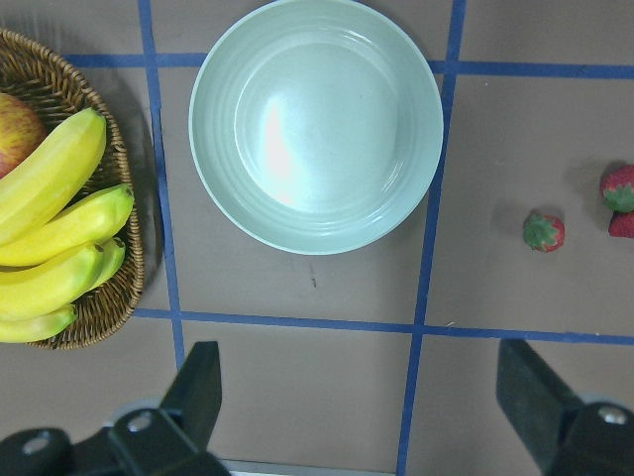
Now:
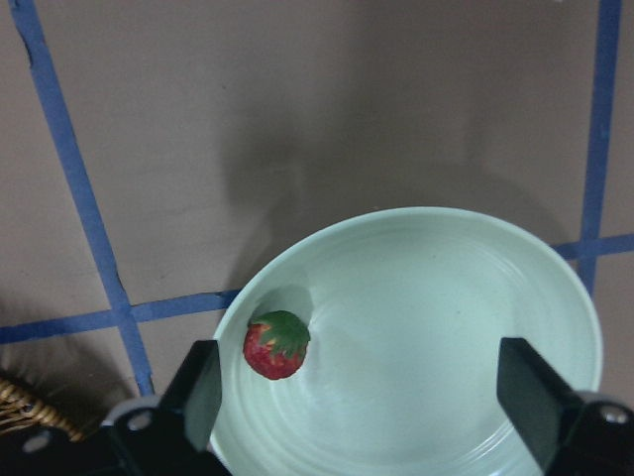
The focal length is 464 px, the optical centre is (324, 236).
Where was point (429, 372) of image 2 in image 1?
[339, 139]
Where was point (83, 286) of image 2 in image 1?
[129, 33]
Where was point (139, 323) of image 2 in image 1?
[158, 68]
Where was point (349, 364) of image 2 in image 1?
[287, 121]
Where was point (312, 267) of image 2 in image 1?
[271, 38]
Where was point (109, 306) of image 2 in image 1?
[142, 51]
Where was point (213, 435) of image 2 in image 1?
[192, 142]
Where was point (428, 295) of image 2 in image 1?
[344, 78]
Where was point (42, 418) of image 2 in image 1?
[92, 97]
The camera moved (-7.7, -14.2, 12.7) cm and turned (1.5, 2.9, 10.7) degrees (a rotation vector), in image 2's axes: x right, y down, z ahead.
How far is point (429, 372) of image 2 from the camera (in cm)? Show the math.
In image 1: (339, 139)
Lens distortion: small
With the camera's turn undone = (339, 139) rotated by (-1.5, -2.9, -10.7) degrees = (299, 153)
Parallax in y = 153 - 372 = -219 px
Pixels from centre = 153 - 236 = -83 px
Depth = (focal length * move down - pixels from centre * move ahead) / parallax = (464 * (-14.2) - (-83) * 12.7) / (-219) = (-6588.8 - (-1054.1)) / (-219) = -5534.7 / (-219) = 25.3 cm
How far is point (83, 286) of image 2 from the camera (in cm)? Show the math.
In image 1: (129, 33)
Lens distortion: small
With the camera's turn undone = (129, 33) rotated by (-1.5, -2.9, -10.7) degrees = (69, 85)
Parallax in y = 85 - 286 = -201 px
Pixels from centre = 85 - 236 = -151 px
Depth = (focal length * move down - pixels from centre * move ahead) / parallax = (464 * (-14.2) - (-151) * 12.7) / (-201) = (-6588.8 - (-1917.7)) / (-201) = -4671.1 / (-201) = 23.2 cm
